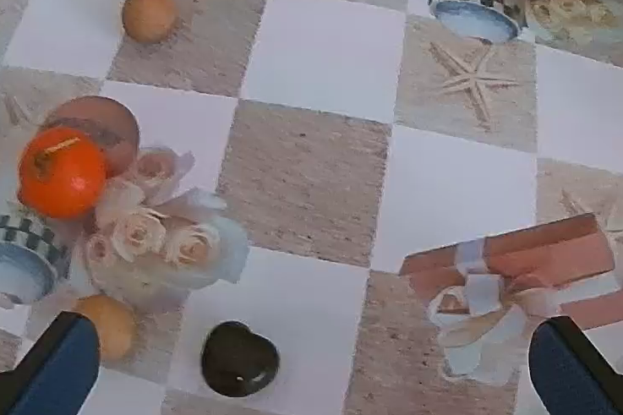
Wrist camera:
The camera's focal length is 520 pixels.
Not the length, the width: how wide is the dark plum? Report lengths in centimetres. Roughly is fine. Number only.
3

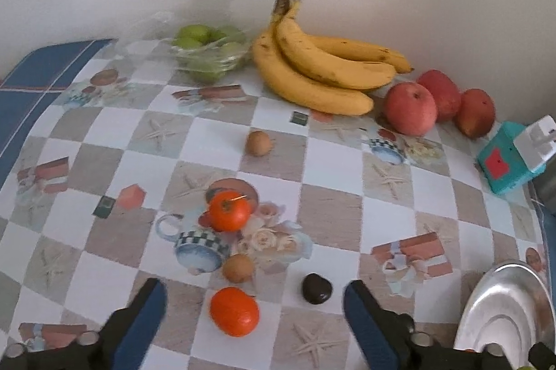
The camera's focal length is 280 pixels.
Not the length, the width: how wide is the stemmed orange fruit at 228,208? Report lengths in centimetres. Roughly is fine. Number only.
4

